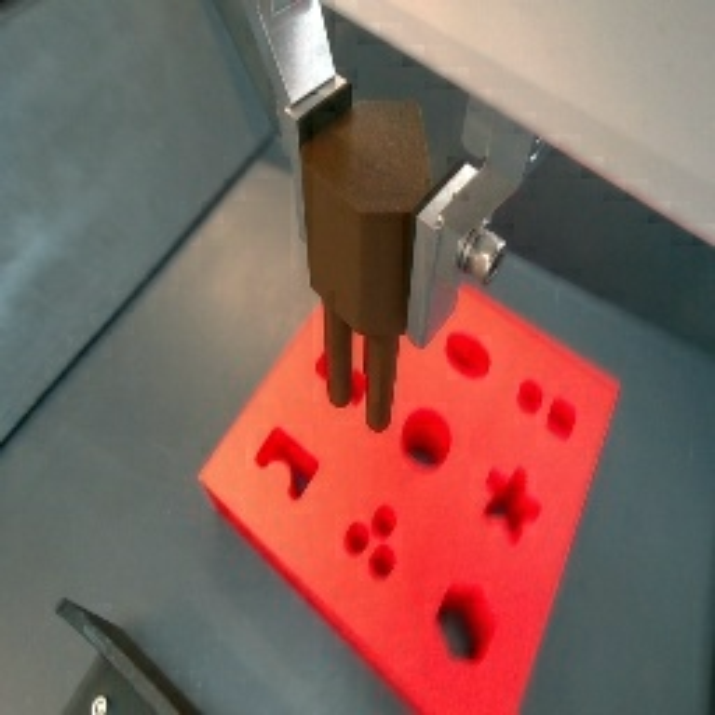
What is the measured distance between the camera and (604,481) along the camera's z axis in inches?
14.00

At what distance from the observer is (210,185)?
0.50 meters

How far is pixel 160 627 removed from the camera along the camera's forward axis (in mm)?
311

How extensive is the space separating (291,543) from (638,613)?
25.3 cm

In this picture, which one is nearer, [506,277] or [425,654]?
[425,654]

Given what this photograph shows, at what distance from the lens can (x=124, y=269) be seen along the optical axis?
0.44 m

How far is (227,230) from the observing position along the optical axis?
48.1 cm

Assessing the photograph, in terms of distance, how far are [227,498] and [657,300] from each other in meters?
0.40

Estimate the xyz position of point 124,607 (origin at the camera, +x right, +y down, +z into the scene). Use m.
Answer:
(-0.165, 0.138, 0.316)

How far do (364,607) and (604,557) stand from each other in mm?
195

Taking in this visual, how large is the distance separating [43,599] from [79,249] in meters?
0.23

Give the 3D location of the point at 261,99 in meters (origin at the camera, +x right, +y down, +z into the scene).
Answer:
(-0.110, -0.241, 0.540)

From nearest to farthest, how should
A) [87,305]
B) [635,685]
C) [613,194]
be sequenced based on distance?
[635,685] < [613,194] < [87,305]

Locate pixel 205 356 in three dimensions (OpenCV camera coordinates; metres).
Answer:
(-0.136, -0.001, 0.410)

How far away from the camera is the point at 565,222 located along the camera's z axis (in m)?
0.40

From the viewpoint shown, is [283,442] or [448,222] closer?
[448,222]

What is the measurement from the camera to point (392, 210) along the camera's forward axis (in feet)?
0.37

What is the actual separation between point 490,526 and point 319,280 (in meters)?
0.21

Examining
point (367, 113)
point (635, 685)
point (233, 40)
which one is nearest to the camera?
point (367, 113)

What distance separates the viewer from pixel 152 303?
1.436ft

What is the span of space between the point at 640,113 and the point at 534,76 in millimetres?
16

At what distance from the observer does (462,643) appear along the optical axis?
0.993ft

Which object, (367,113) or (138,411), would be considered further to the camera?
(138,411)
